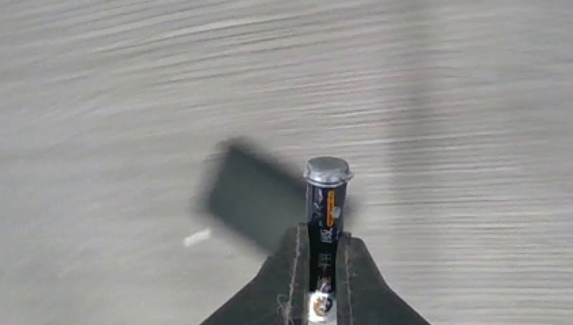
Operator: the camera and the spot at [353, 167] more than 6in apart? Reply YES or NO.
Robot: YES.
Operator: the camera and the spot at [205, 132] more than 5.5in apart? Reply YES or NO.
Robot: YES.
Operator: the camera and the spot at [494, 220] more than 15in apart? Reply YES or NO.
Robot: NO.
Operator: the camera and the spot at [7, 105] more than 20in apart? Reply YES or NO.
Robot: NO.
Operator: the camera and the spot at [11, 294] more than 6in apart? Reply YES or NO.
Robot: YES.
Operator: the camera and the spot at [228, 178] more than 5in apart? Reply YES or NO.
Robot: YES.
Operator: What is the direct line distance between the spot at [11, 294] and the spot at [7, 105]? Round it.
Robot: 4in.
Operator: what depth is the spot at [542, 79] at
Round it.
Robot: 8in.
